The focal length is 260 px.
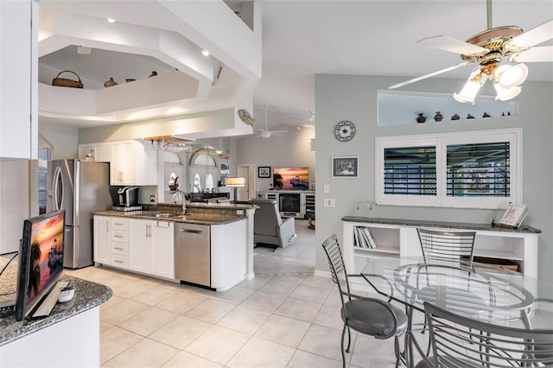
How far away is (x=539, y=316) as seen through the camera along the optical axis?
1.95 meters

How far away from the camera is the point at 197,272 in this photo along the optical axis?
3.36 meters

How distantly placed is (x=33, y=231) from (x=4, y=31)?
29.3 inches

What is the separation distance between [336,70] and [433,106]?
1.39 m

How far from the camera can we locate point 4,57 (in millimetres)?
958

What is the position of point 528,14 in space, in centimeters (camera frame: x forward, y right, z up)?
(209, 201, 135)

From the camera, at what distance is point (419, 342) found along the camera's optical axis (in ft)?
7.59

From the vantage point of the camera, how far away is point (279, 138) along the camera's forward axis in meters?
9.84

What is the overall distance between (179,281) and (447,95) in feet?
14.2

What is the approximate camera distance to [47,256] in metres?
1.17

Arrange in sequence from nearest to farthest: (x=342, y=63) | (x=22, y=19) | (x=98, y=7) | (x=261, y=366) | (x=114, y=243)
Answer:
(x=22, y=19) < (x=98, y=7) < (x=261, y=366) < (x=342, y=63) < (x=114, y=243)

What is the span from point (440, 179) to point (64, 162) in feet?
17.9

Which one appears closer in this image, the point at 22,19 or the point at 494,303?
the point at 22,19

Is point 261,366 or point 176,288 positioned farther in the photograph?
point 176,288

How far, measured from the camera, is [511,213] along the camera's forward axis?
2.89m

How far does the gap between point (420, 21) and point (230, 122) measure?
245 centimetres

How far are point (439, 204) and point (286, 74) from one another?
2.82 metres

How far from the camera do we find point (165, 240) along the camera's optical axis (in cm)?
358

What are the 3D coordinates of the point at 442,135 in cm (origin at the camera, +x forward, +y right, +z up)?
(329, 209, 61)

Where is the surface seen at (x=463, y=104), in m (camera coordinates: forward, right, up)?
(3.44, 2.46, 1.05)

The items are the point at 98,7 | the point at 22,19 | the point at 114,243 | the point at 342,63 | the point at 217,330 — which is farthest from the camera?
the point at 114,243

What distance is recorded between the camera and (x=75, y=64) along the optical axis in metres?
4.22

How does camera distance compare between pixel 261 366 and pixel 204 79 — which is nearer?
pixel 261 366
